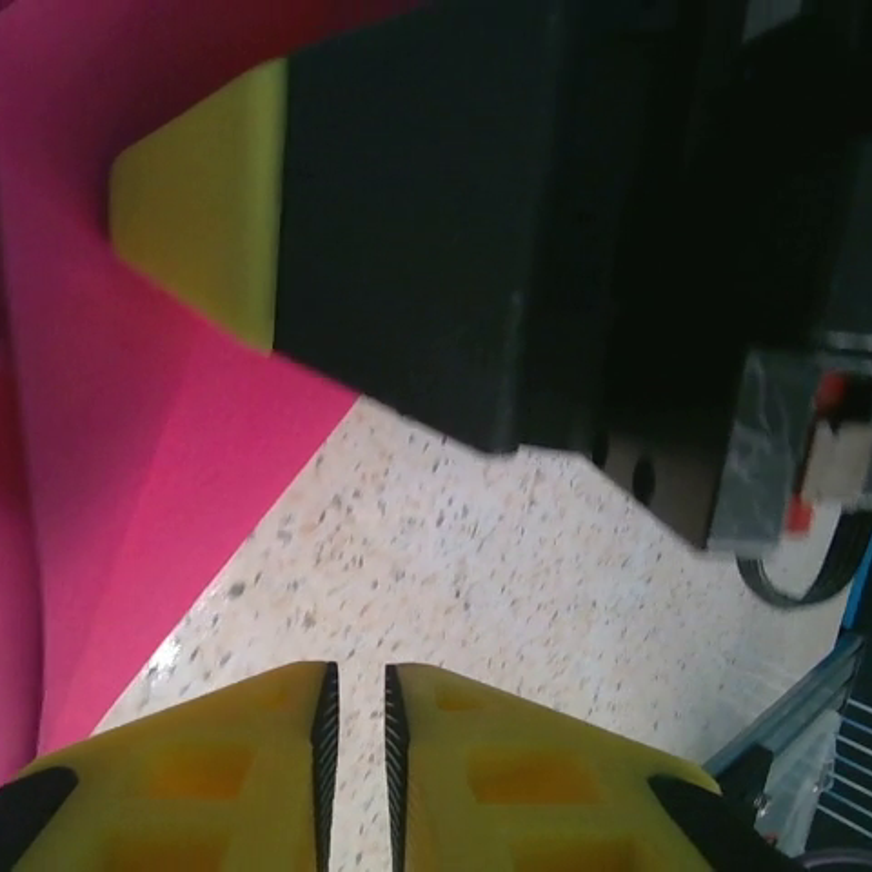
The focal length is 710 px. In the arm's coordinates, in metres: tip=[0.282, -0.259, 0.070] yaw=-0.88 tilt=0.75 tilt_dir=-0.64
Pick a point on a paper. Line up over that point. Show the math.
Paper: at (168, 435)
Going straight down, the gripper lands at: (154, 542)
Error right in the picture ≈ 0.005 m
Error up in the picture ≈ 0.020 m
Picture right, in the arm's axes = (cos(yaw), sin(yaw)) = (cos(-0.88), sin(-0.88)) = (0.637, -0.771)
Picture up, in the arm's axes = (-sin(yaw), cos(yaw)) = (0.771, 0.637)
Move = error right × picture right + error up × picture up = 0.005 × (0.637, -0.771) + 0.020 × (0.771, 0.637) = (0.019, 0.009) m
New position = tip + move = (0.282, -0.259) + (0.019, 0.009) = (0.301, -0.250) m
Distance to move = √(0.019² + 0.009²) = 0.021 m
Lined up before moving (within 0.02 m)? 0.021 ≥ 0.02, so no
